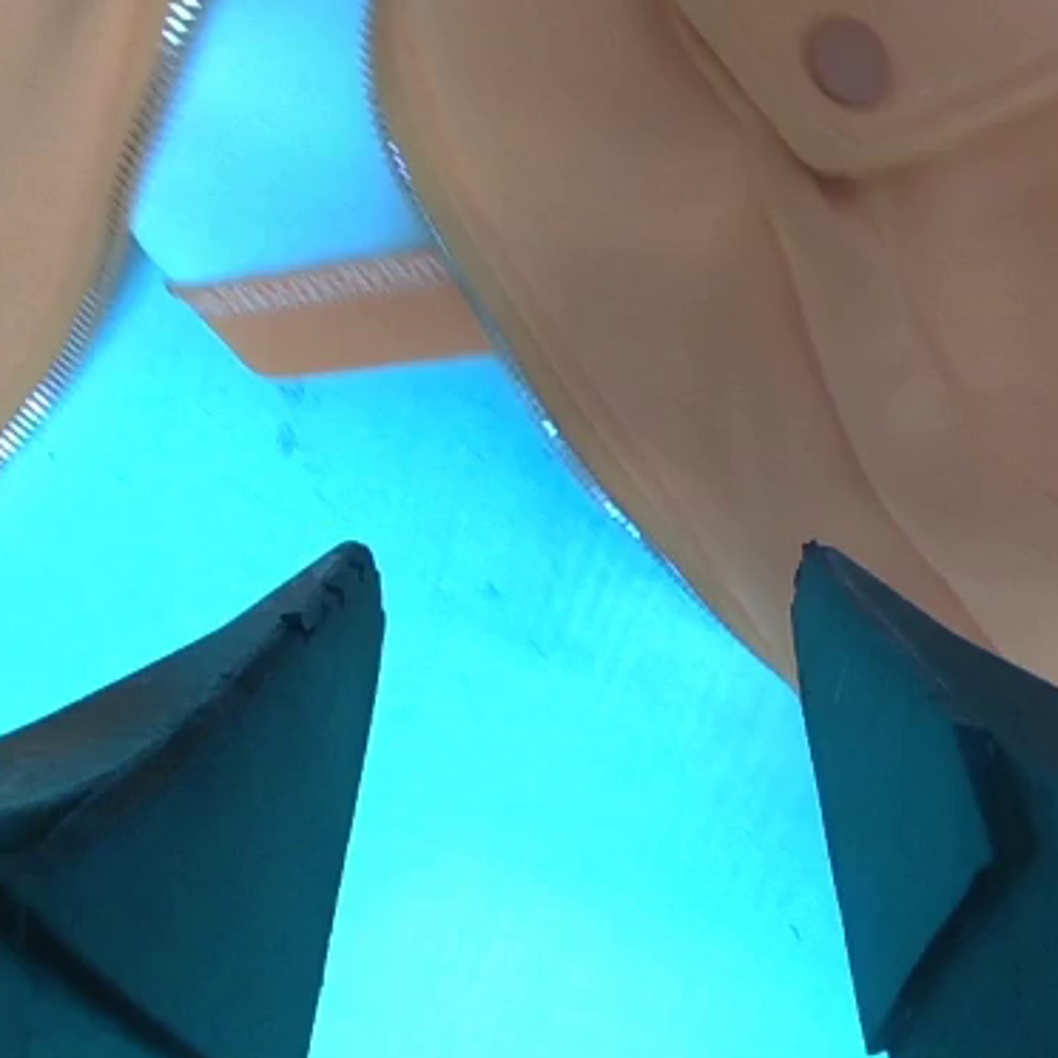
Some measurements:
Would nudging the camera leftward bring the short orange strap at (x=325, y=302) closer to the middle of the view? yes
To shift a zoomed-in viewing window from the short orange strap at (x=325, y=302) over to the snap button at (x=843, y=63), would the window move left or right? right
